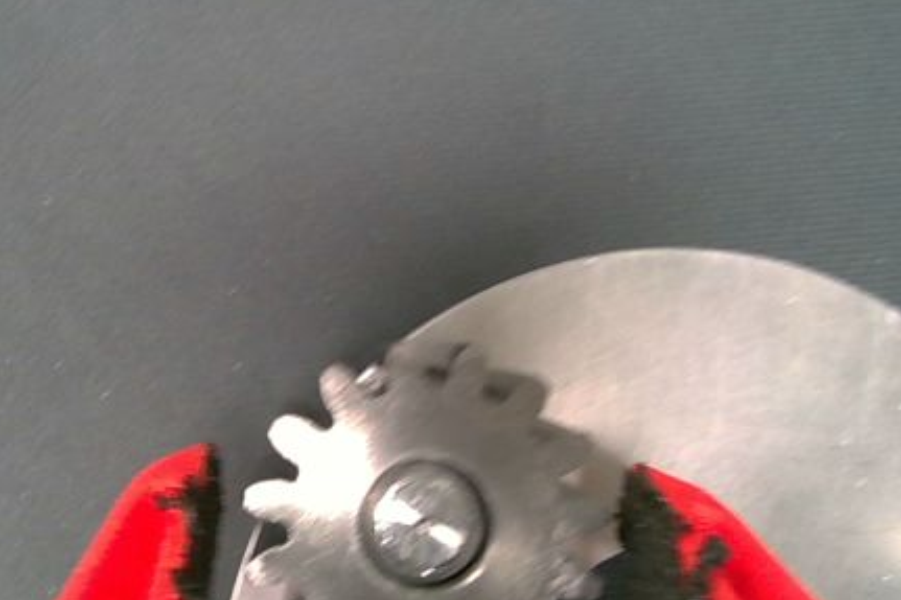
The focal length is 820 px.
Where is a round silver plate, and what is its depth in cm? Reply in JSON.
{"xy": [747, 375], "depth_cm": 11.7}
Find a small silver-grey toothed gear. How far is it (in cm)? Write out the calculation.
Pixel: (431, 515)
Edge pixels: (288, 530), (607, 520)
Apparent span = sqrt((607 - 288)**2 + (530 - 520)**2) = 319 px
Physical span ~ 3.6 cm
Depth = focal length * physical span / apparent span = 820 * 3.6 / 319 = 9.3 cm
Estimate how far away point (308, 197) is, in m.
0.126
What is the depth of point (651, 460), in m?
0.115
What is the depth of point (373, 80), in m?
0.128
